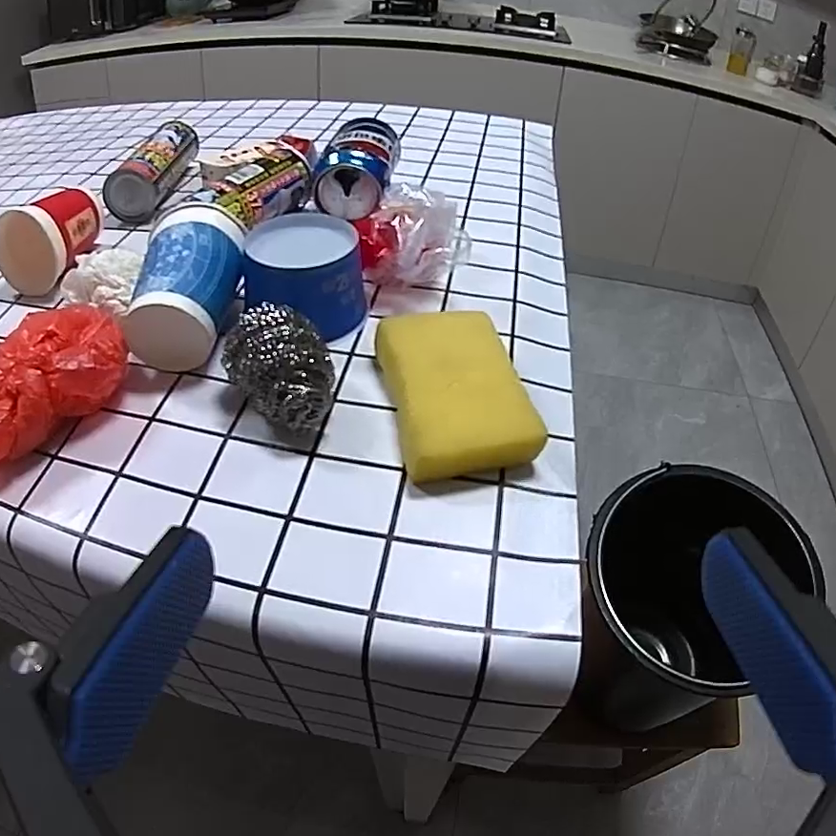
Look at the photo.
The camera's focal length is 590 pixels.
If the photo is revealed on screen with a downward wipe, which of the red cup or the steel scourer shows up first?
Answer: the red cup
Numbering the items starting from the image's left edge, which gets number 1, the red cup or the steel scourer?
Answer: the red cup
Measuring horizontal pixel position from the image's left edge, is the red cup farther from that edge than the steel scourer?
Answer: no
